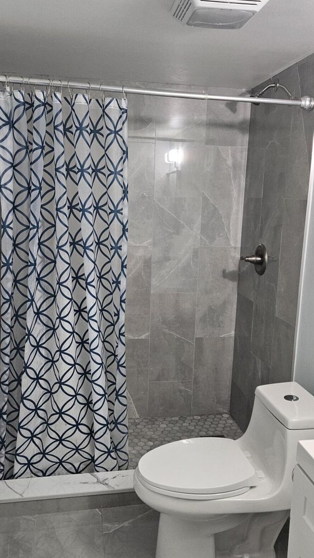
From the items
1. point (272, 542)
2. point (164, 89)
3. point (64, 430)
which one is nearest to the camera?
point (272, 542)

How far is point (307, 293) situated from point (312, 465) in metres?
1.15

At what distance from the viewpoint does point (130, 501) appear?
2.34 metres

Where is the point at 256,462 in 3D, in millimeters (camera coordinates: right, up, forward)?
(403, -746, 2014)

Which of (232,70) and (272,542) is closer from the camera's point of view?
(272,542)

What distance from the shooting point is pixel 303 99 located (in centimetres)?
223

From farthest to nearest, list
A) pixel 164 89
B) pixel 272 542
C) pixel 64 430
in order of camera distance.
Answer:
1. pixel 164 89
2. pixel 64 430
3. pixel 272 542

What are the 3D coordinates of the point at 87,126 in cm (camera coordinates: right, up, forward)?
(-30, 65, 222)

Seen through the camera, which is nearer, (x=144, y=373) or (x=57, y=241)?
(x=57, y=241)

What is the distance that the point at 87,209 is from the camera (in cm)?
224

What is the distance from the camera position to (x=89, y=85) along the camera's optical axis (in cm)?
210

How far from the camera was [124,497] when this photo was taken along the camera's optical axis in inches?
91.7

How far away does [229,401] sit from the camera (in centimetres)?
332

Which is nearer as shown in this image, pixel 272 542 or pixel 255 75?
pixel 272 542

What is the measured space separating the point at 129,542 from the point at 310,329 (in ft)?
4.02

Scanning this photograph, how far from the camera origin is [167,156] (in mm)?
2972

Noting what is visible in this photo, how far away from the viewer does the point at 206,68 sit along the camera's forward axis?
2.55 meters

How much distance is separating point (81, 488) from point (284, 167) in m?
1.82

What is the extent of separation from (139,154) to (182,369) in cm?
135

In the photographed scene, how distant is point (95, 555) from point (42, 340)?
0.95 m

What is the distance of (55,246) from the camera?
2.27m

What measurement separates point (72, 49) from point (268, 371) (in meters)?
1.83

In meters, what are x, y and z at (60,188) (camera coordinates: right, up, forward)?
(-0.42, 0.39, 2.21)
